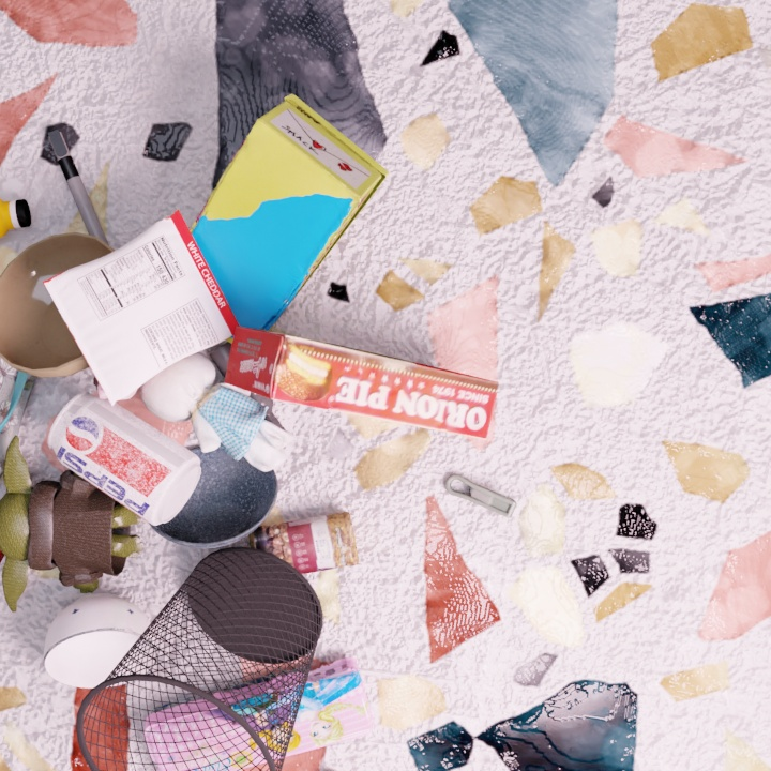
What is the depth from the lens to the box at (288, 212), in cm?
93.3
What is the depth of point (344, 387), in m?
0.898
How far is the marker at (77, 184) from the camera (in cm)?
101.9
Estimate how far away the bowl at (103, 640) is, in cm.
99.7
